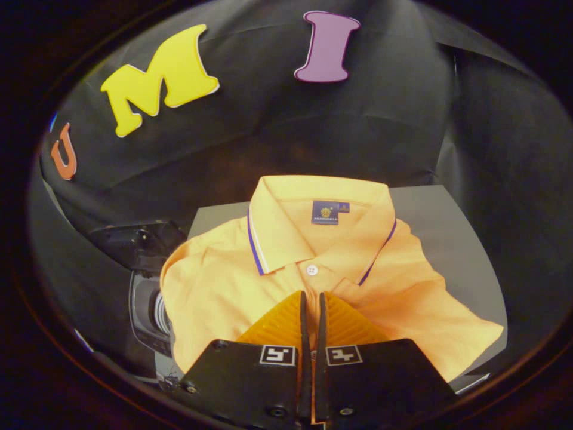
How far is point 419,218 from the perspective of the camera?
0.176m

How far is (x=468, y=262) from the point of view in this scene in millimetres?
123

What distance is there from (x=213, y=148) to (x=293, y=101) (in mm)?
261

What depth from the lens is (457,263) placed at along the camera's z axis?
0.422 ft

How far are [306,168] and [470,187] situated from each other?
1.669 feet

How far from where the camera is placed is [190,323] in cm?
13.3

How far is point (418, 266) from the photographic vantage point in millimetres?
137

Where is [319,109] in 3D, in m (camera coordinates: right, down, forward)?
(0.073, -0.315, 0.424)

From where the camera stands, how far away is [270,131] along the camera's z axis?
0.471 m

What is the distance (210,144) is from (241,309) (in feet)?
1.606

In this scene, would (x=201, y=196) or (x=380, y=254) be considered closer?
(x=380, y=254)

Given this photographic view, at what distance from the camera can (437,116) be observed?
0.332 metres

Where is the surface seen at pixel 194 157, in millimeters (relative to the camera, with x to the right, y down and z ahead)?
(-280, -191, 501)

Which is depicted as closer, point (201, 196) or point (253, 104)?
point (253, 104)

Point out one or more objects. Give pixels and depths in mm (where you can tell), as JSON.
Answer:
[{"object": "grey table", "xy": [453, 238], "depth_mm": 147}, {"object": "washing machine", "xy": [146, 298]}, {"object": "folded orange shirt", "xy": [262, 286], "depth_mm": 156}]

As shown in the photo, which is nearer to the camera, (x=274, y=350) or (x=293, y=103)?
(x=274, y=350)

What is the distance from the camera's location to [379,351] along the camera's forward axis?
5.3cm

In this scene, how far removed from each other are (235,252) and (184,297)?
80 millimetres
